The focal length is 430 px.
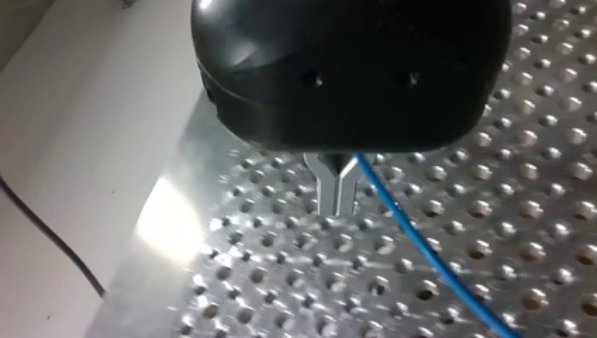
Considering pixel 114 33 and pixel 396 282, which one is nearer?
pixel 396 282

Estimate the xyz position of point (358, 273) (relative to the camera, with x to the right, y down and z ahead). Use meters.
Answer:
(0.026, 0.044, 0.196)

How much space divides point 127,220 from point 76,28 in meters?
1.425

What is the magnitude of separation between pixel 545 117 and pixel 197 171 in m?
0.196

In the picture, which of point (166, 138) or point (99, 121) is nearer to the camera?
point (166, 138)

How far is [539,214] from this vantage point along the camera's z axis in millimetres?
183

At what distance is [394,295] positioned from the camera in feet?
0.605

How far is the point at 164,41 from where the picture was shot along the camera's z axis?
5.963 feet

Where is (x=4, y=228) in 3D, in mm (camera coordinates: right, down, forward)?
(-1010, 171, 1457)

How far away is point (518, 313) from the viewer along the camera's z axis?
0.541 feet

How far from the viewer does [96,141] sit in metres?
1.567

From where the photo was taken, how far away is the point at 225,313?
0.207 metres

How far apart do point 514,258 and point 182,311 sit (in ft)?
0.513

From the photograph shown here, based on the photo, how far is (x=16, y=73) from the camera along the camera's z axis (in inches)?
84.77

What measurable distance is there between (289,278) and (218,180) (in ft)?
0.275

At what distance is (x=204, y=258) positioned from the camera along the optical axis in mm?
230

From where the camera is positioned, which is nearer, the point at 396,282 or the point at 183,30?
the point at 396,282
